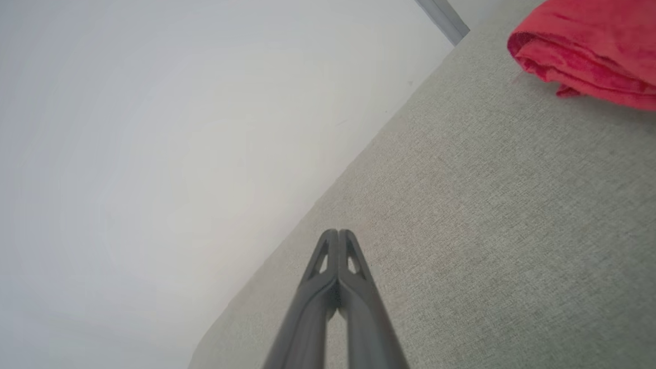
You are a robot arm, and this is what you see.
Question: So how far is the surface at (592, 18) from the surface at (556, 278)?
Answer: 16 cm.

Question: How much distance separates the camera from the surface at (598, 8)?
Answer: 16 cm.

Question: From this vantage point, how far off is the surface at (576, 64)?
Answer: 16 cm.

Question: Calculate the distance from the surface at (397, 66) to the surface at (395, 83).
Answer: 3 cm.

Question: How far off is the surface at (556, 278) from whoever took this picture?
Answer: 13 cm.

Question: What distance separates the surface at (424, 203) from the camera?
Answer: 24 cm.

